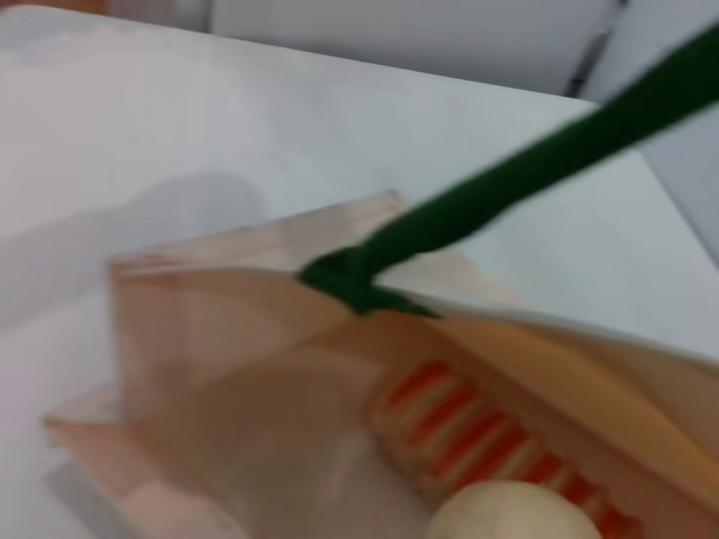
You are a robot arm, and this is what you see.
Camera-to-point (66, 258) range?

Depth: 14.4in.

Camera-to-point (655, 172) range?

Depth: 23.1in.

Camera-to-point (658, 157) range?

Depth: 23.1in.

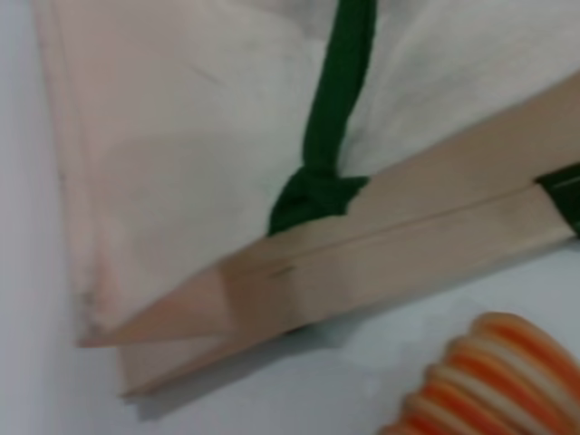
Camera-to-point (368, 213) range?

Depth: 10.1in.

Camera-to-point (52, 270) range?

Depth: 9.6in.

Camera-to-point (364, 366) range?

Depth: 9.0in.

